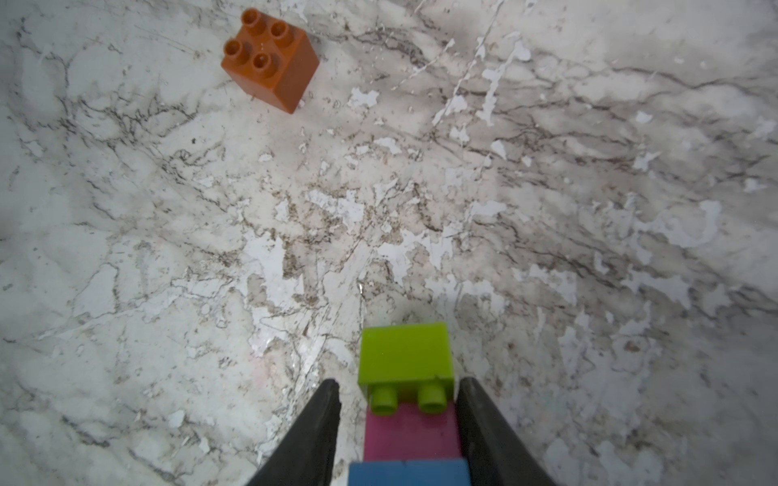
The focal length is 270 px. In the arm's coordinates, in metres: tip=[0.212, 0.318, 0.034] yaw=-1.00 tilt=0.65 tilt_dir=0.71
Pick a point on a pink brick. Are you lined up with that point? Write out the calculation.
Pink brick: at (406, 436)
Spot straight below the gripper: (392, 397)
Offset right in the image ≈ 0.005 m
Offset up in the image ≈ -0.007 m
Image right, in the arm's axes = (cos(yaw), sin(yaw)) = (cos(-1.00), sin(-1.00)) = (0.540, -0.841)
Image up, in the arm's axes = (-sin(yaw), cos(yaw)) = (0.841, 0.540)
Move = offset right * image right + offset up * image up = 0.005 * (0.540, -0.841) + (-0.007) * (0.841, 0.540) = (-0.003, -0.008) m
New position = tip + move = (0.212, 0.318) + (-0.003, -0.008) = (0.209, 0.310) m
Distance to move = sqrt((-0.003)^2 + (-0.008)^2) = 0.009 m
Lined up (within 0.02 m)? 0.009 < 0.02, so yes
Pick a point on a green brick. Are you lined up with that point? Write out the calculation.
Green brick: at (406, 365)
Spot straight below the gripper: (392, 397)
Offset right in the image ≈ 0.005 m
Offset up in the image ≈ 0.012 m
Image right, in the arm's axes = (cos(yaw), sin(yaw)) = (cos(-1.00), sin(-1.00)) = (0.540, -0.841)
Image up, in the arm's axes = (-sin(yaw), cos(yaw)) = (0.841, 0.540)
Move = offset right * image right + offset up * image up = 0.005 * (0.540, -0.841) + 0.012 * (0.841, 0.540) = (0.013, 0.002) m
New position = tip + move = (0.212, 0.318) + (0.013, 0.002) = (0.225, 0.320) m
Distance to move = sqrt(0.013^2 + 0.002^2) = 0.013 m
Lined up (within 0.02 m)? 0.013 < 0.02, so yes
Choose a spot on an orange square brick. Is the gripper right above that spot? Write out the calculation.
Orange square brick: at (271, 61)
Spot straight below the gripper: (392, 397)
Offset right in the image ≈ -0.056 m
Offset up in the image ≈ 0.129 m
Image right, in the arm's axes = (cos(yaw), sin(yaw)) = (cos(-1.00), sin(-1.00)) = (0.540, -0.841)
Image up, in the arm's axes = (-sin(yaw), cos(yaw)) = (0.841, 0.540)
Move = offset right * image right + offset up * image up = -0.056 * (0.540, -0.841) + 0.129 * (0.841, 0.540) = (0.078, 0.117) m
New position = tip + move = (0.212, 0.318) + (0.078, 0.117) = (0.290, 0.435) m
Distance to move = sqrt(0.078^2 + 0.117^2) = 0.141 m
Lined up (within 0.02 m)? 0.141 >= 0.02, so no
